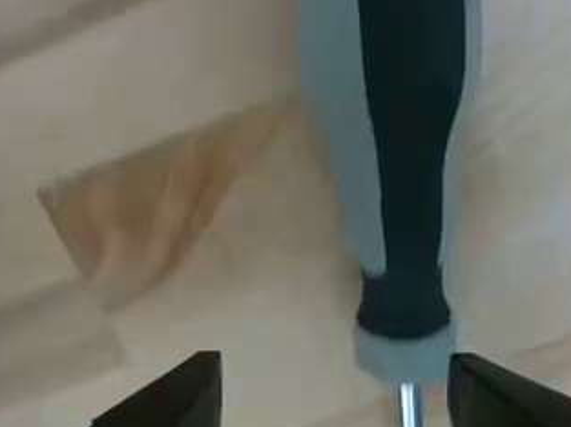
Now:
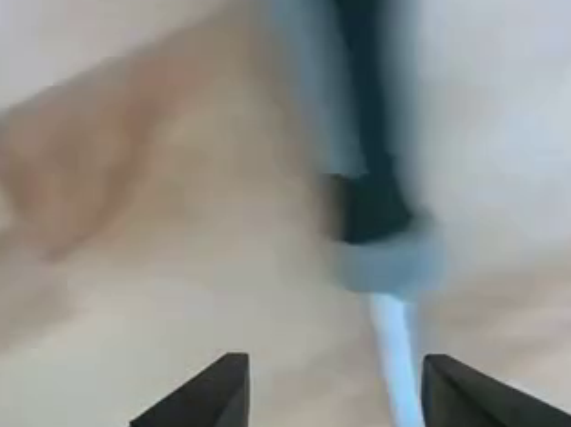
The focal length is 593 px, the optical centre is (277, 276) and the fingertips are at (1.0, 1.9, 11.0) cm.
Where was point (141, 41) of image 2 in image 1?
[208, 120]
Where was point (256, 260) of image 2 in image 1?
[293, 324]
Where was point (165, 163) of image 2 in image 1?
[221, 227]
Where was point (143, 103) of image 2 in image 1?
[205, 173]
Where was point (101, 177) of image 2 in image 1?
[160, 239]
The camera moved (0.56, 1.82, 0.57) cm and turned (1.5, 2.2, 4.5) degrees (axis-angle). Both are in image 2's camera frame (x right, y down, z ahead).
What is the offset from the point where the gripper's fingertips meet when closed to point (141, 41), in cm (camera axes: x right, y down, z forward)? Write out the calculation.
Same point in image 1: (208, 120)
Lens distortion: small
Corrected for the turn = (208, 120) rotated by (-1.5, -2.2, -4.5) degrees = (174, 142)
Shift in y = 142 - 41 = 101 px
Pixels from centre = 142 - 276 = -134 px
Depth = (focal length * move down - pixels from centre * move ahead) / shift = (593 * 1.82 - (-134) * 0.57) / 101 = (1079.26 - (-76.38)) / 101 = 1155.64 / 101 = 11.4 cm
Right of the camera = (x - centre x) * depth / focal length = (141 - 277) * 11.4 / 593 = -2.6 cm
Down from the camera = (y - centre y) * depth / focal length = (41 - 276) * 11.4 / 593 = -4.5 cm
Offset = (right, down, depth) - fingertips = (-2.6, -4.5, 11.4) - (1.0, 1.9, 11.0) = (-3.6, -6.4, 0.4) cm
Between the fingers? no
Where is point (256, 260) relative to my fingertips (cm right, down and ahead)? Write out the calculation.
Same point in image 1: (293, 324)
Lens distortion: small
Corrected for the turn = (293, 324) rotated by (-1.5, -2.2, -4.5) degrees = (275, 339)
Shift in y = 339 - 260 = 79 px
Pixels from centre = 339 - 276 = 63 px
Depth = (focal length * move down - pixels from centre * move ahead) / shift = (593 * 1.82 - 63 * 0.57) / 79 = (1079.26 - 35.91) / 79 = 1043.35 / 79 = 13.2 cm
Right of the camera = (x - centre x) * depth / focal length = (256 - 277) * 13.2 / 593 = -0.5 cm
Down from the camera = (y - centre y) * depth / focal length = (260 - 276) * 13.2 / 593 = -0.4 cm
Offset = (right, down, depth) - fingertips = (-0.5, -0.4, 13.2) - (1.0, 1.9, 11.0) = (-1.5, -2.3, 2.2) cm
Between the fingers? no
